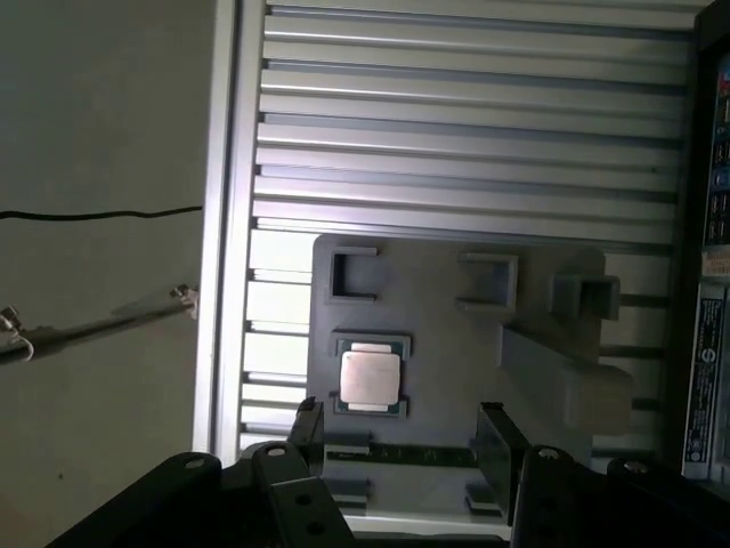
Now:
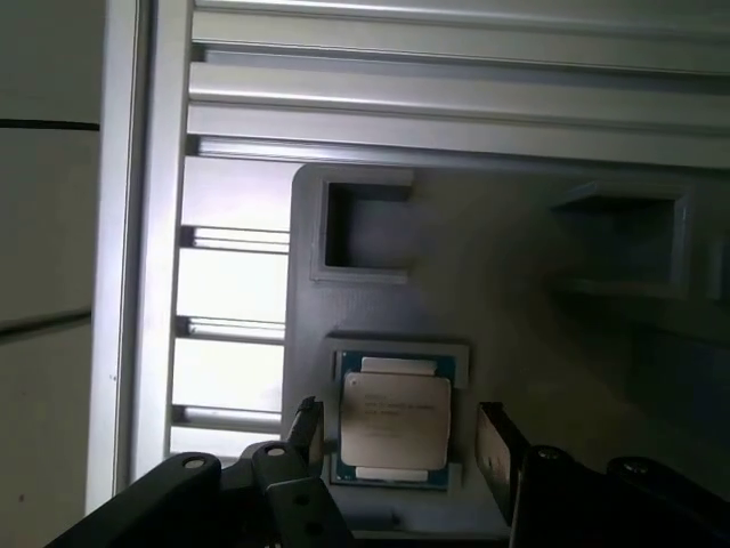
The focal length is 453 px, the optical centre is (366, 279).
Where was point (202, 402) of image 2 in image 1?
[260, 370]
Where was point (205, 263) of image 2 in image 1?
[263, 289]
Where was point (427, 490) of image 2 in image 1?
[387, 417]
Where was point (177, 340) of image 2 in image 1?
[246, 334]
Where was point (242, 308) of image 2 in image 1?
[283, 316]
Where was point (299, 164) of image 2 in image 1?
[316, 234]
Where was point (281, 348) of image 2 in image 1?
[306, 339]
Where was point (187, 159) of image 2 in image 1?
[252, 231]
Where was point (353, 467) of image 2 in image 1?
[347, 403]
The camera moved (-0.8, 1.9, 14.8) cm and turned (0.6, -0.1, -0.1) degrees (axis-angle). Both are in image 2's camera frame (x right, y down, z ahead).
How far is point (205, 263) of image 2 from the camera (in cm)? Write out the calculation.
Same point in image 1: (263, 289)
Lens distortion: small
Corrected for the turn = (263, 289) rotated by (-0.6, 0.1, 0.1) degrees = (264, 294)
Disparity in x = 264 - 205 = 59 px
Pixels from centre = 264 - 366 = -102 px
Depth = (focal length * move right - pixels from centre * move ahead) / disparity = (453 * (-0.8) - (-102) * 14.8) / 59 = (-362.4 - (-1509.6)) / 59 = 1147.2 / 59 = 19.4 cm
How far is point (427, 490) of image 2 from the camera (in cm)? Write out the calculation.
Same point in image 1: (387, 417)
Lens distortion: small
Corrected for the turn = (387, 417) rotated by (-0.6, 0.1, 0.1) degrees = (388, 422)
Disparity in y = 422 - 490 = -68 px
Pixels from centre = 422 - 279 = 143 px
Depth = (focal length * move down - pixels from centre * move ahead) / disparity = (453 * 1.9 - 143 * 14.8) / (-68) = (860.7 - 2116.4) / (-68) = -1255.7 / (-68) = 18.5 cm
